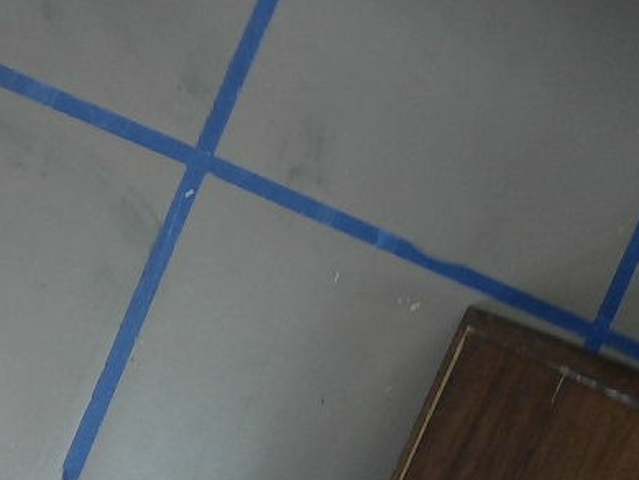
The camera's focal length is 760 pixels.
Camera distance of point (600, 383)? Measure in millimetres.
277 mm
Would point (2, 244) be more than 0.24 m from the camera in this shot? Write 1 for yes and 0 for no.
1
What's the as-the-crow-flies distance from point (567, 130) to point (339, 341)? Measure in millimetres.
168 mm
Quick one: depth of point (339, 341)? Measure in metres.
0.405 m
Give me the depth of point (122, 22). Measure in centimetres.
37.4 cm
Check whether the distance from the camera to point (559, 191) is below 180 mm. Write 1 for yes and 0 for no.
0
